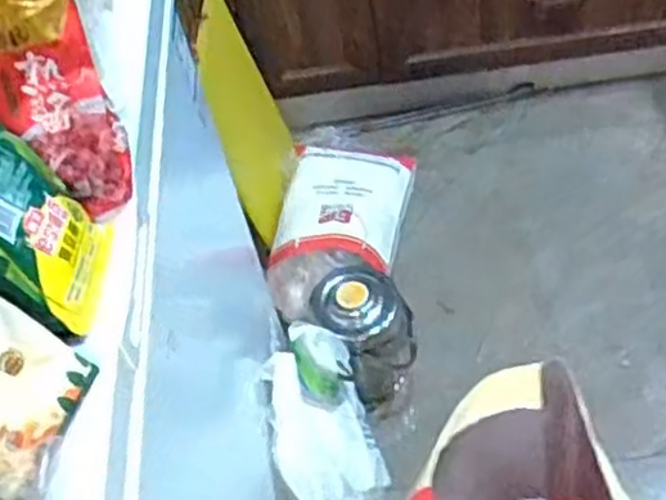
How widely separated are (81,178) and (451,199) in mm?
1091

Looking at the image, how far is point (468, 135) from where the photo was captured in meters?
1.789

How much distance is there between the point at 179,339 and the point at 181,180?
235 millimetres

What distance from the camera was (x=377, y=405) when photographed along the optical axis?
4.836ft

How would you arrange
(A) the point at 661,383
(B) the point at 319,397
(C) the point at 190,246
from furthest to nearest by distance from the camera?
(A) the point at 661,383, (C) the point at 190,246, (B) the point at 319,397

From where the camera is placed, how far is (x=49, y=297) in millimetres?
629

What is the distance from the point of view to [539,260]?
165.2cm

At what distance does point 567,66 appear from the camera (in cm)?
177.9

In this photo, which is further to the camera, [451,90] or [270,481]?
[451,90]

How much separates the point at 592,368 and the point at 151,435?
77.5 cm

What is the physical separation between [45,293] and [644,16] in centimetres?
143.7

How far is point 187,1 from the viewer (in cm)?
150.7

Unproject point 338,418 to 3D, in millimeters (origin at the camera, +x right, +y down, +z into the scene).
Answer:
(8, 228, 1198)

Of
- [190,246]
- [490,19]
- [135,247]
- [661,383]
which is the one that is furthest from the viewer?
[490,19]

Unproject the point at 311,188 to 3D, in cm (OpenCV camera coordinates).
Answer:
(-3.6, -10.8, 155.3)

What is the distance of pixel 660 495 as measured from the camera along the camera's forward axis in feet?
4.276

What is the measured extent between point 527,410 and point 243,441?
2.726ft

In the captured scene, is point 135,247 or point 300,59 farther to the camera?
point 300,59

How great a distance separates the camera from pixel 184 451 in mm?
1234

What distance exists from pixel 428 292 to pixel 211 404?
19.78 inches

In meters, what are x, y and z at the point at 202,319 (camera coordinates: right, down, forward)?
(-0.187, 0.100, 1.289)

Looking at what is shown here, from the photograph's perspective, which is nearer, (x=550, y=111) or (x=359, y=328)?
(x=359, y=328)

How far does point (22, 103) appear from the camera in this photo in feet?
2.269
